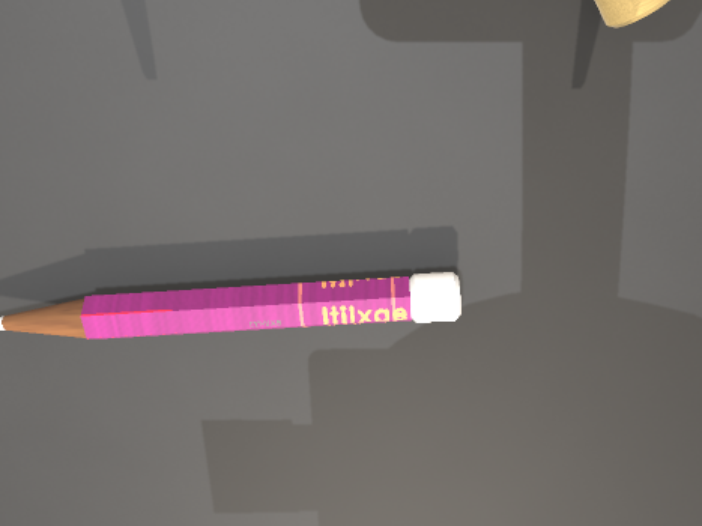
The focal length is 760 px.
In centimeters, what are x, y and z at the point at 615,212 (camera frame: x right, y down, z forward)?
(5.2, -1.0, 14.7)

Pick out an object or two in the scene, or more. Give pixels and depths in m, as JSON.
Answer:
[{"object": "pencil", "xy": [245, 308], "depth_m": 0.148}]

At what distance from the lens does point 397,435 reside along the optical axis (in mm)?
169

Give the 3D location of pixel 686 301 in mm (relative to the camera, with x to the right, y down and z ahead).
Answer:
(69, 8, 153)

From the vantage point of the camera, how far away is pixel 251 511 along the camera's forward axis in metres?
0.179

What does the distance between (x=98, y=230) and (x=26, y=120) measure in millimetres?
23

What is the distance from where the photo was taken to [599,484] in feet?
0.565

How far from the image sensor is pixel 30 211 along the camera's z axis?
151 millimetres

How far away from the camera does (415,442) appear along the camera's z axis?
16.9cm

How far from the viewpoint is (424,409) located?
0.544 feet

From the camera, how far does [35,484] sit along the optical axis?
7.00 inches

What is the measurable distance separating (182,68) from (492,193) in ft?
0.201

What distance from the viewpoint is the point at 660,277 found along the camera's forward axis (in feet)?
0.497
